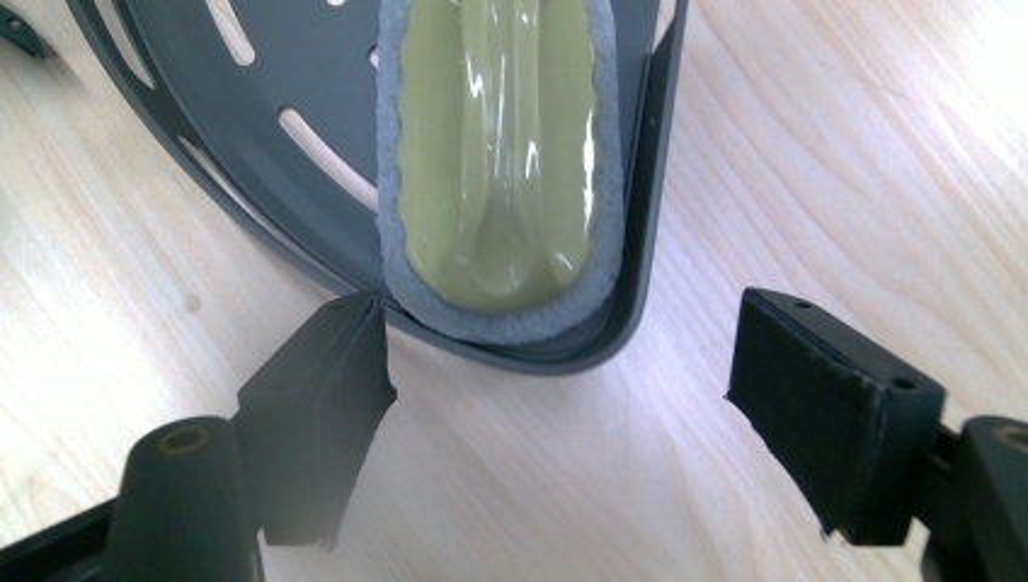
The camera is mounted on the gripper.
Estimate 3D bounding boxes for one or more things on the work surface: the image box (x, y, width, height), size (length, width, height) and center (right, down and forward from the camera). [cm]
- black plastic part: [727, 289, 219, 257]; [4.3, 1.3, 11.8]; [5.6, 2.3, 13.8] cm

